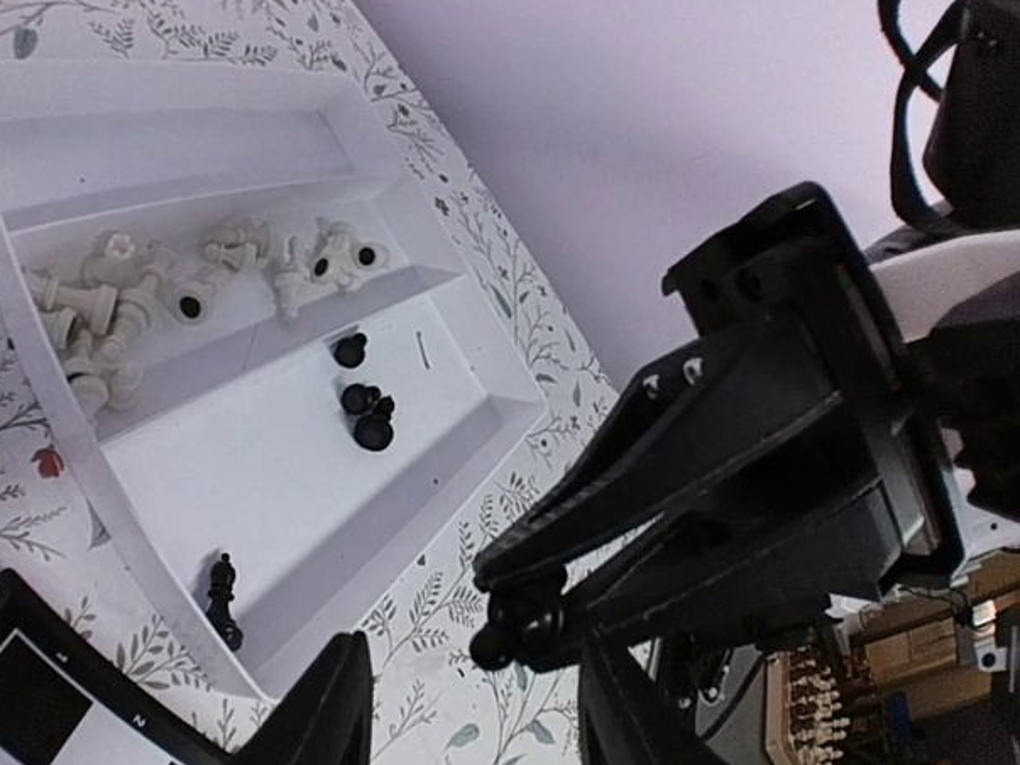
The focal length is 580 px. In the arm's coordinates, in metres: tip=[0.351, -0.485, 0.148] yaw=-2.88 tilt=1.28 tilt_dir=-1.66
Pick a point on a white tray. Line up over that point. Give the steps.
White tray: pixel (235, 457)
Where the gripper would land: (179, 676)
Error right in the image ≈ 0.003 m
Error up in the image ≈ 0.092 m
Image right, in the arm's axes = (cos(yaw), sin(yaw)) = (cos(-2.88), sin(-2.88)) = (-0.966, -0.259)
Image up, in the arm's axes = (-sin(yaw), cos(yaw)) = (0.259, -0.966)
Move = error right * image right + error up * image up = 0.003 * (-0.966, -0.259) + 0.092 * (0.259, -0.966) = (0.021, -0.090) m
Target = tip + move = (0.351, -0.485) + (0.021, -0.090) = (0.372, -0.575) m
Length of the move = sqrt(0.021^2 + (-0.090)^2) = 0.092 m
Lined up before the move (within 0.02 m)? 0.092 >= 0.02, so no
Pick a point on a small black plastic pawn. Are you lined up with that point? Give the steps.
Small black plastic pawn: pixel (349, 352)
Where the gripper would land: (179, 676)
Error right in the image ≈ 0.046 m
Error up in the image ≈ 0.171 m
Image right, in the arm's axes = (cos(yaw), sin(yaw)) = (cos(-2.88), sin(-2.88)) = (-0.966, -0.259)
Image up, in the arm's axes = (-sin(yaw), cos(yaw)) = (0.259, -0.966)
Move = error right * image right + error up * image up = 0.046 * (-0.966, -0.259) + 0.171 * (0.259, -0.966) = (0.000, -0.177) m
Target = tip + move = (0.351, -0.485) + (0.000, -0.177) = (0.351, -0.662) m
Length of the move = sqrt(0.000^2 + (-0.177)^2) = 0.177 m
Lined up (within 0.02 m)? 0.177 >= 0.02, so no
